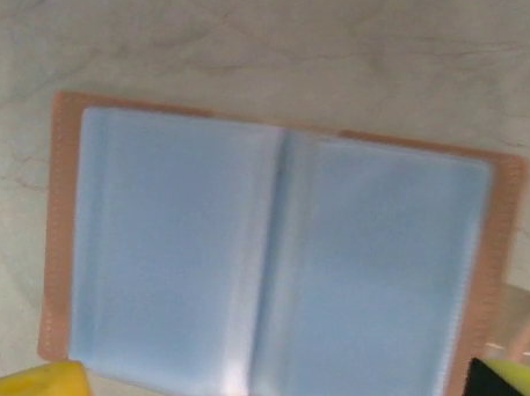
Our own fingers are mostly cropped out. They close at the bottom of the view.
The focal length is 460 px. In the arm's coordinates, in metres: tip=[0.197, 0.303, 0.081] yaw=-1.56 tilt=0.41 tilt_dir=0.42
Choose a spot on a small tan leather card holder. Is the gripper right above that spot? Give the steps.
Small tan leather card holder: at (276, 269)
Going straight down, the gripper lands at: (306, 303)
Offset right in the picture: about -0.009 m
Offset up in the picture: about 0.012 m
Picture right, in the arm's axes = (cos(yaw), sin(yaw)) = (cos(-1.56), sin(-1.56)) = (0.011, -1.000)
Picture up, in the arm's axes = (-sin(yaw), cos(yaw)) = (1.000, 0.011)
Move = offset right * picture right + offset up * picture up = -0.009 * (0.011, -1.000) + 0.012 * (1.000, 0.011) = (0.012, 0.009) m
Goal = tip + move = (0.197, 0.303) + (0.012, 0.009) = (0.209, 0.312) m
Length of the move = sqrt(0.012^2 + 0.009^2) = 0.015 m
Lined up (within 0.02 m)? 0.015 < 0.02, so yes
